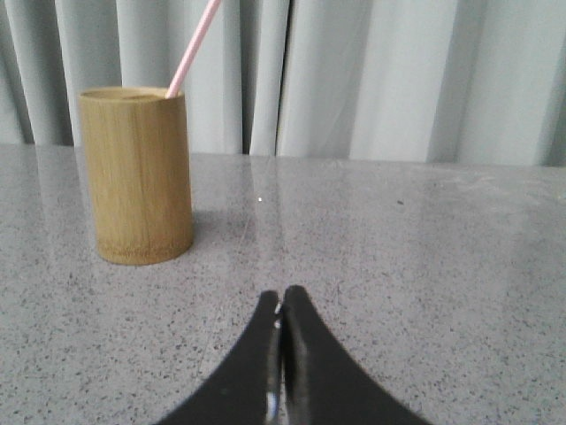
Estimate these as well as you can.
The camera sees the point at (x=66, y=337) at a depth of 27 cm.
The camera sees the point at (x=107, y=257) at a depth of 35 cm.
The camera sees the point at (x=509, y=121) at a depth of 67 cm.
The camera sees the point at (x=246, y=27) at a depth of 66 cm.
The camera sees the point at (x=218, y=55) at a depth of 64 cm.
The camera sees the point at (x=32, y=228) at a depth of 41 cm.
